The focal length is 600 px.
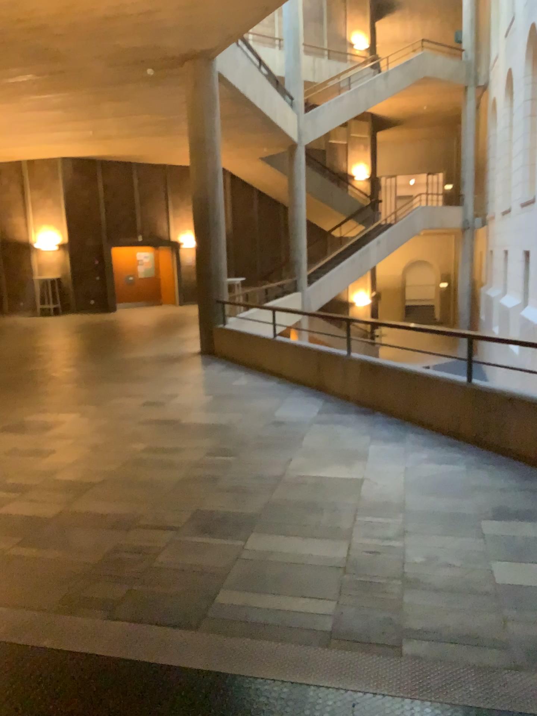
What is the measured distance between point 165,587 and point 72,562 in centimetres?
62

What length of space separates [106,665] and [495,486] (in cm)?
284

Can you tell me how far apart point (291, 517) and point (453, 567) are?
1.05 meters

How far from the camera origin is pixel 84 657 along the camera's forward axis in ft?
8.17

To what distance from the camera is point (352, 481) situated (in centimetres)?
434

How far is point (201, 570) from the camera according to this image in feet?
10.4

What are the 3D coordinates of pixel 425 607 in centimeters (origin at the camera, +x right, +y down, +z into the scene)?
(74, 120, 280)

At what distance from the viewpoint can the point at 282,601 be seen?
114 inches

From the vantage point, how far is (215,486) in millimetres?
4328

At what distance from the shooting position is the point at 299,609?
9.23ft

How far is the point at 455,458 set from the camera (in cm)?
472

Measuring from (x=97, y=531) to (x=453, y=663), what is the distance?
2178 millimetres

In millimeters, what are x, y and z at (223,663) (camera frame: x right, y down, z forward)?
(-176, 1265, 2426)

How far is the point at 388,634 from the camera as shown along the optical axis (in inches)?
103

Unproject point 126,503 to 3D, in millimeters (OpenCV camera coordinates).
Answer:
(-956, 1036, 4055)

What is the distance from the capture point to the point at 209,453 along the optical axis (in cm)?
498
